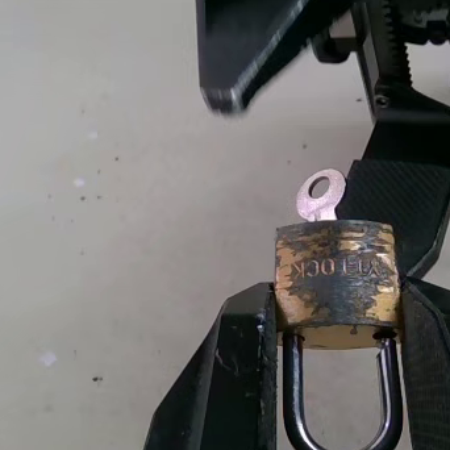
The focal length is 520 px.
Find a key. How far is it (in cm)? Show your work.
Pixel: (320, 194)
Endpoints: (296, 194), (342, 194)
Size in pixels = 342 - 296 = 46 px
Physical size ≈ 1.0 cm
Depth = focal length × physical size / size in pixels = 520 × 1.0 / 46 = 11.3 cm
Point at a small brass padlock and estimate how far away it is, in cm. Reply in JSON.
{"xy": [338, 288], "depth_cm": 9.3}
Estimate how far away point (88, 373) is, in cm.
17.3
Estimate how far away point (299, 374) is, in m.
0.09
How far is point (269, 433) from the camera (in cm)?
6.7
